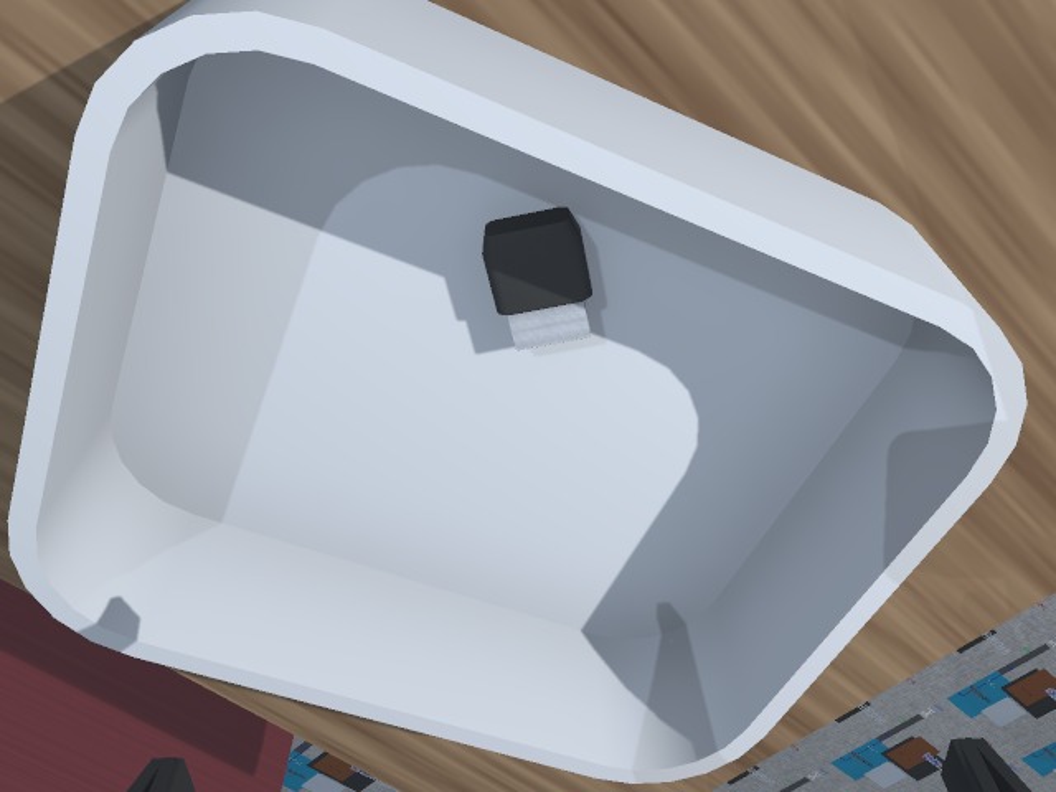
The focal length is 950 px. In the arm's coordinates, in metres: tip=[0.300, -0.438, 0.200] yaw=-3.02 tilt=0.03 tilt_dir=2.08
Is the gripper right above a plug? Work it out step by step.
Plug: pixel (538, 276)
Spot straight below the gripper: (540, 236)
Gap right in the picture ≈ 0.000 m
Gap up in the picture ≈ -0.012 m
Picture right, in the arm's axes = (cos(yaw), sin(yaw)) = (cos(-3.02), sin(-3.02)) = (-0.993, -0.121)
Picture up, in the arm's axes = (-sin(yaw), cos(yaw)) = (0.121, -0.993)
Move = gap right · picture right + gap up · picture up = 0.000 · (-0.993, -0.121) + (-0.012) · (0.121, -0.993) = (-0.001, 0.012) m
Goal = tip + move = (0.300, -0.438) + (-0.001, 0.012) = (0.299, -0.426) m
Length of the move = √((-0.001)² + 0.012²) = 0.012 m
Lined up (within 0.02 m)? 0.012 < 0.02, so yes
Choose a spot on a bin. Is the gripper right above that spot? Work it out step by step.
Bin: pixel (443, 476)
Spot straight below the gripper: (540, 236)
Gap right in the picture ≈ -0.035 m
Gap up in the picture ≈ -0.091 m
Picture right, in the arm's axes = (cos(yaw), sin(yaw)) = (cos(-3.02), sin(-3.02)) = (-0.993, -0.121)
Picture up, in the arm's axes = (-sin(yaw), cos(yaw)) = (0.121, -0.993)
Move = gap right · picture right + gap up · picture up = -0.035 · (-0.993, -0.121) + (-0.091) · (0.121, -0.993) = (0.024, 0.095) m
Goal = tip + move = (0.300, -0.438) + (0.024, 0.095) = (0.324, -0.343) m
Length of the move = √(0.024² + 0.095²) = 0.098 m
Lined up (within 0.02 m)? 0.098 ≥ 0.02, so no
